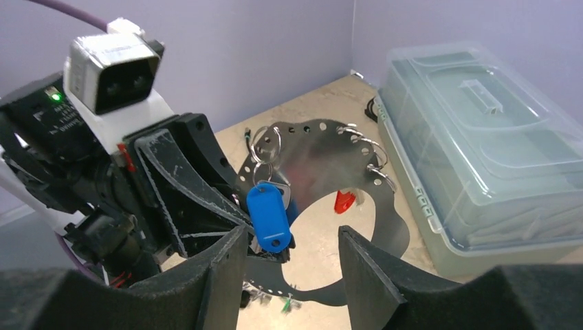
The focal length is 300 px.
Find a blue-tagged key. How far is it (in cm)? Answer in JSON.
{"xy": [266, 206], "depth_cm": 18.3}
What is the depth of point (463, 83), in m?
0.500
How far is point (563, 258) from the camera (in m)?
0.493
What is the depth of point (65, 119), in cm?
22.0
